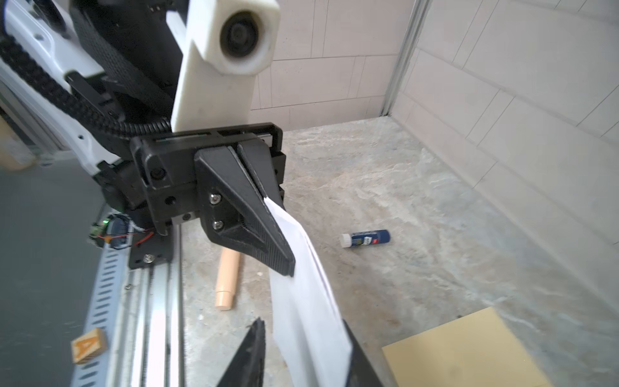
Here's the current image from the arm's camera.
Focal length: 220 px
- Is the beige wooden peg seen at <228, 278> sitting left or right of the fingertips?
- Left, as far as I can tell.
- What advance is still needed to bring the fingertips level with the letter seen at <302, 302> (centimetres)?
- Something like 1.5 cm.
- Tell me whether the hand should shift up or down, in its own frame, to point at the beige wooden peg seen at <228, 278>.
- Move down.
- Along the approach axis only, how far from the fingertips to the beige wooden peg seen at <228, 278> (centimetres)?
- Approx. 21.2 cm.
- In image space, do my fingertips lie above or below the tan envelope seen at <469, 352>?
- The fingertips appear above the tan envelope seen at <469, 352> in the camera image.
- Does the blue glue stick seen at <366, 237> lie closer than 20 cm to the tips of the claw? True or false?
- false
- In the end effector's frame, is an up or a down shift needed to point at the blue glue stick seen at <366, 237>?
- Shift down.
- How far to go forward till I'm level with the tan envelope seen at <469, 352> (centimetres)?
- 14.2 cm more.
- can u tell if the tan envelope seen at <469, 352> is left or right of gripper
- Hmm, right.
